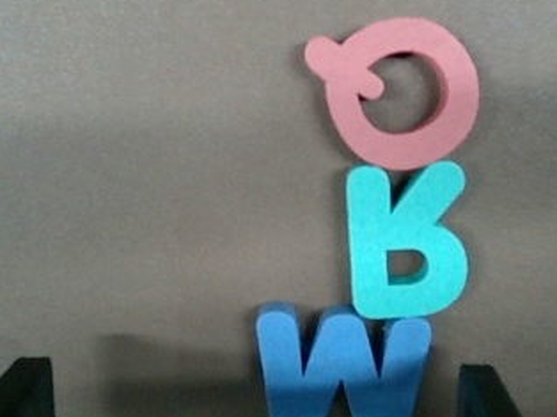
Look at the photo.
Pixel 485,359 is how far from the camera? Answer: Pixel 485,359 sits about 15.8 cm away.
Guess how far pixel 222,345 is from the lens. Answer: Estimated at 16.1 cm.
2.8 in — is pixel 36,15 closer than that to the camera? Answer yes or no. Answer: No.
